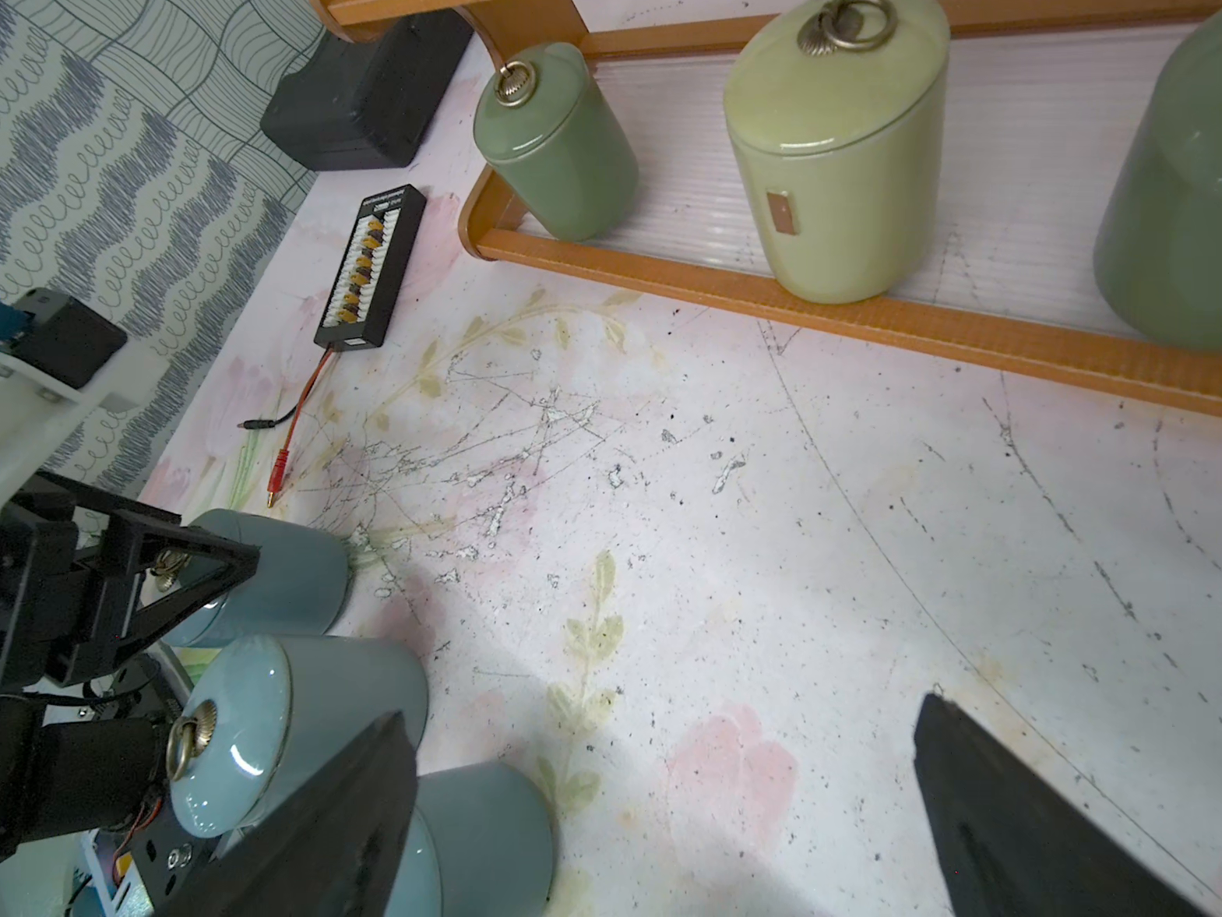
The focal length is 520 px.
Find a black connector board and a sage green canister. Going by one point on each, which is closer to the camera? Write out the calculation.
Black connector board: at (374, 262), depth ~ 45.2 cm
Sage green canister: at (551, 139), depth ~ 27.5 cm
Comparison: 27.5 < 45.2
Answer: sage green canister
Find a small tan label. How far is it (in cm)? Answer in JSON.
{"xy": [779, 201], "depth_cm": 20.5}
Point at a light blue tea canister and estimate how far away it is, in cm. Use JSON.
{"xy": [290, 600], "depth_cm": 33.2}
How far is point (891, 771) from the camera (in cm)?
20.4
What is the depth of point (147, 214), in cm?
52.2
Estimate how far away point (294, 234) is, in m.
0.573
